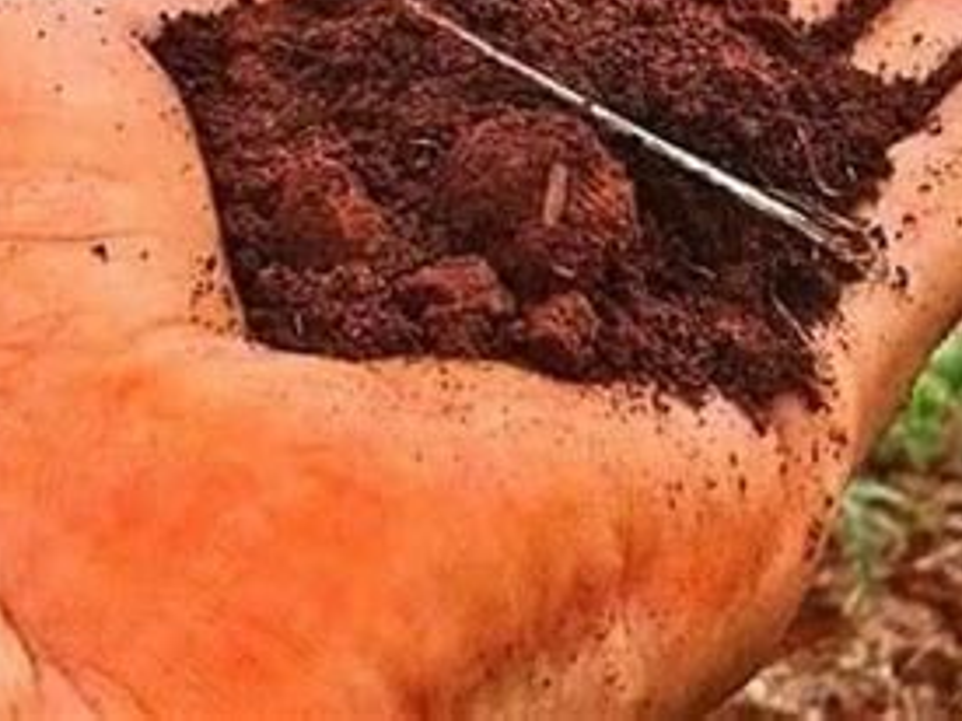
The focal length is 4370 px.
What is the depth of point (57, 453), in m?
0.493
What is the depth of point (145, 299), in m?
0.507
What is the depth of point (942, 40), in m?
0.633
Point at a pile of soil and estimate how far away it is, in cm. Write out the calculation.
Pixel: (526, 180)
Opposite edges: (197, 131), (876, 180)
Apparent span = √((876 − 197)² + (180 − 131)²) = 681 px
Physical span ≈ 8.4 cm
Distance = focal length × physical span / apparent span = 4370 × 8.4 / 681 = 53.9 cm
